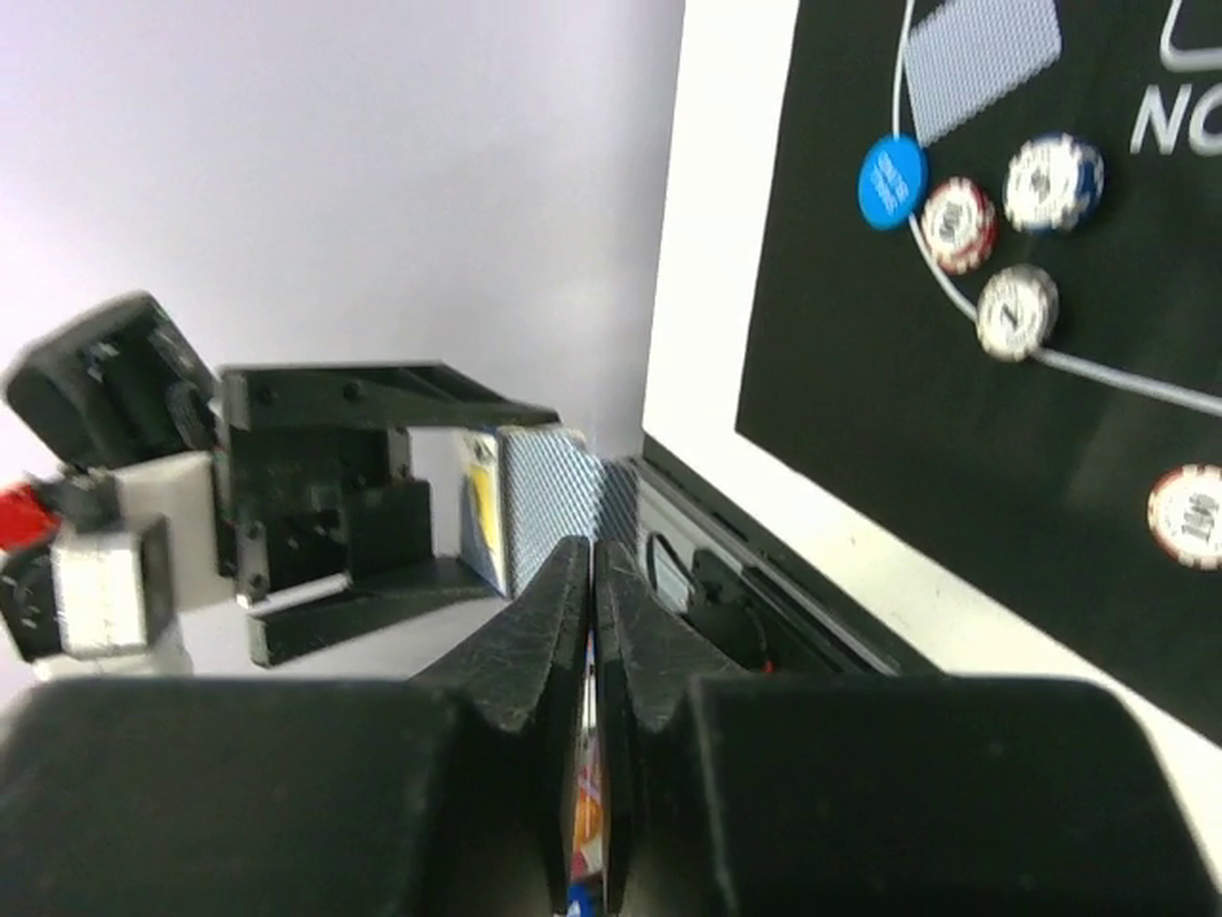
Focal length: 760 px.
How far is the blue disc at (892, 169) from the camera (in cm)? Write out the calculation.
Physical size ≈ 5.2 cm
Endpoints: (892, 136), (892, 228)
Size in the image = 228 - 136 = 92 px
Depth = focal length · physical size / size in the image = 760 · 5.2 / 92 = 43.0 cm
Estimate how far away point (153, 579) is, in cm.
25.7
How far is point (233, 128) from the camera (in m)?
0.589
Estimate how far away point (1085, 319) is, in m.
0.338
